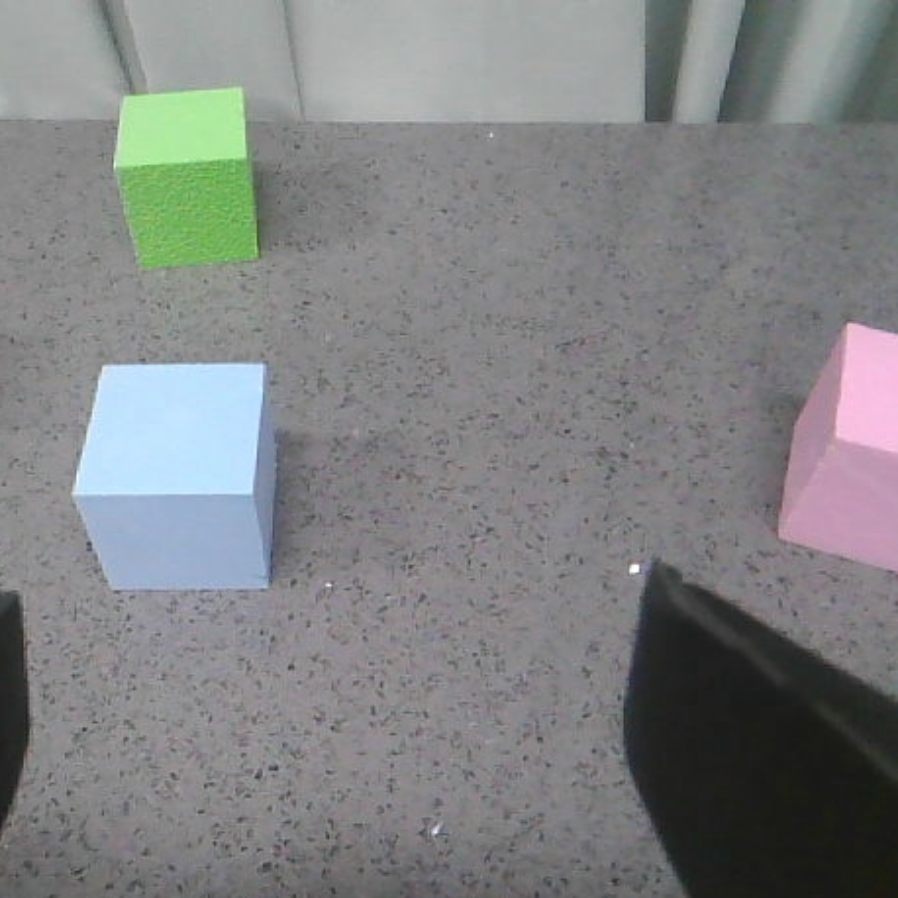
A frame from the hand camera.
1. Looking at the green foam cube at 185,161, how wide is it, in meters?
0.061 m
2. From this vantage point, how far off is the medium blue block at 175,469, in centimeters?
32.0 cm
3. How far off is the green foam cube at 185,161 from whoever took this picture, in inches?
17.3 in
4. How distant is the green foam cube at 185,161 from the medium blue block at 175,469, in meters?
0.181 m
